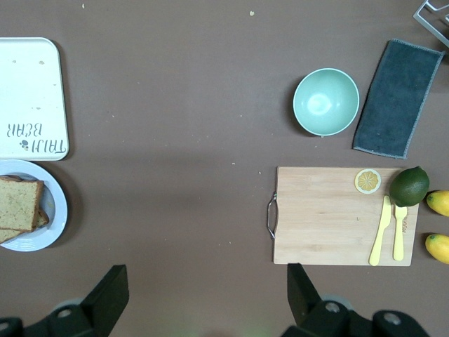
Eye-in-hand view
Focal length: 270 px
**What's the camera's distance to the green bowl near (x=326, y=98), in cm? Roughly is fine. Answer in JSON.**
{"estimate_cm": 58}

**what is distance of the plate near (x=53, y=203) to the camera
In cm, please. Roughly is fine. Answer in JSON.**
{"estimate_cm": 63}

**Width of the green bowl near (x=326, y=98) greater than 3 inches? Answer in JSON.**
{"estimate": true}

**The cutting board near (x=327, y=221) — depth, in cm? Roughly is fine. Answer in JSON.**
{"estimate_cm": 63}

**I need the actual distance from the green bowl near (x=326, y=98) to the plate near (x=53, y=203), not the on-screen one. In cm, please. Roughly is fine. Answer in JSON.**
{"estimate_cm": 66}

